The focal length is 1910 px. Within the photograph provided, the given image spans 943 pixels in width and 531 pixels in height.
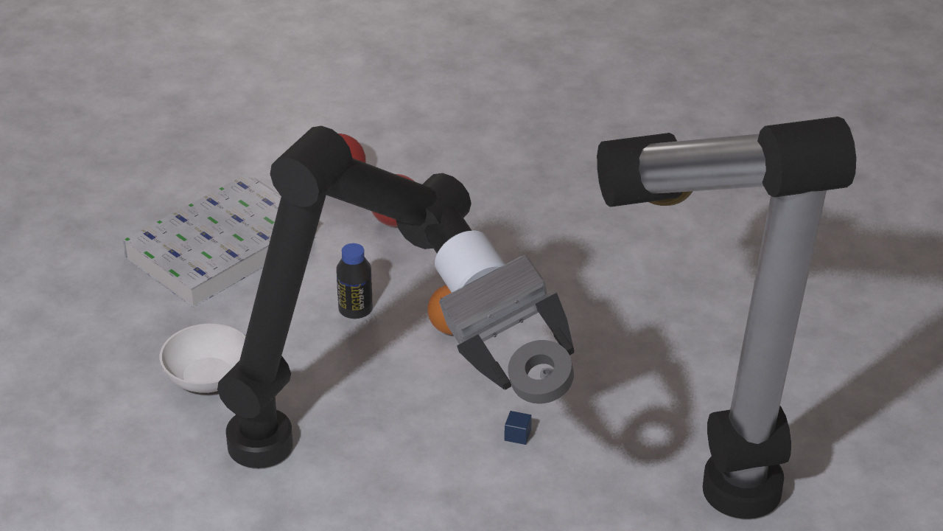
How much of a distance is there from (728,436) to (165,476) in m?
0.691

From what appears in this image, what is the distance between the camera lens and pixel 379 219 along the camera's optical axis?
2.723 meters

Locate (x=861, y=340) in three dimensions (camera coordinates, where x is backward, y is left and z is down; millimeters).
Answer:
(-2554, -522, 100)

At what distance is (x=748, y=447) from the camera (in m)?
2.238

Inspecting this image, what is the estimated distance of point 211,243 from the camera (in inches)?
104.80

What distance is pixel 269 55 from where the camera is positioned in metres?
3.100

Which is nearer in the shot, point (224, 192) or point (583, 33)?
point (224, 192)

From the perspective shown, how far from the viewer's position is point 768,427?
222.4cm

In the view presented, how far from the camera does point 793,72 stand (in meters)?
3.064

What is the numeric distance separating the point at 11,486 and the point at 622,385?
2.566ft

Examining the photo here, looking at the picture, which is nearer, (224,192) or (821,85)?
(224,192)

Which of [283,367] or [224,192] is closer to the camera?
[283,367]

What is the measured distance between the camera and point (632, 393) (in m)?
2.472

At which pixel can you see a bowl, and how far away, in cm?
(201, 355), 251.7 cm

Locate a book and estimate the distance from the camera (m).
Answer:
[208, 241], 2.664 m

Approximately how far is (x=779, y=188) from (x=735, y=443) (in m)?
0.417

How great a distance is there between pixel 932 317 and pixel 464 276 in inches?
31.35

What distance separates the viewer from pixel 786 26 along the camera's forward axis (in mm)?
3174

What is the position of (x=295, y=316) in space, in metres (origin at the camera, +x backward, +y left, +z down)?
(-2.591, 0.238, 0.068)
